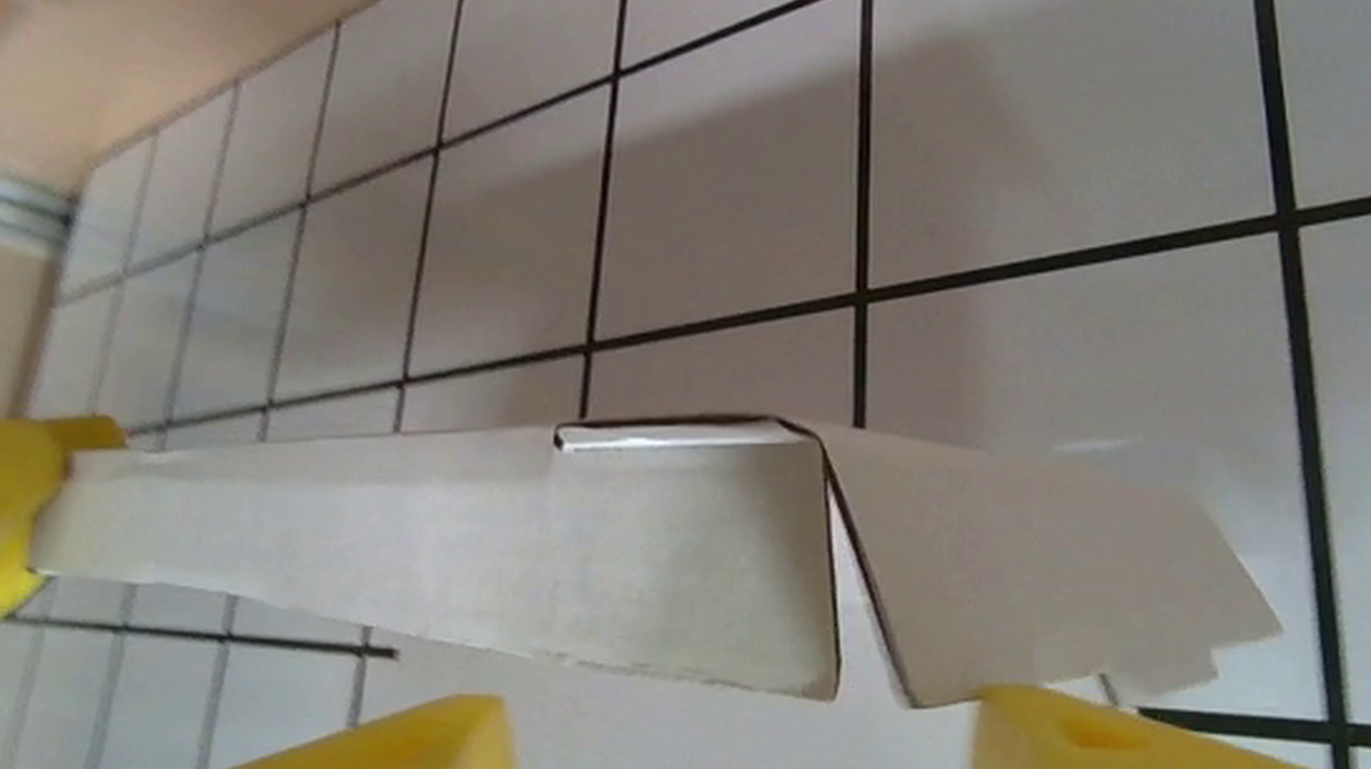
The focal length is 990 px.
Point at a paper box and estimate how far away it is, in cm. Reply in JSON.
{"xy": [662, 544], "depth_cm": 10.9}
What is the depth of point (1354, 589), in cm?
18.0
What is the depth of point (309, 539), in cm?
15.3
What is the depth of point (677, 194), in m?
0.314
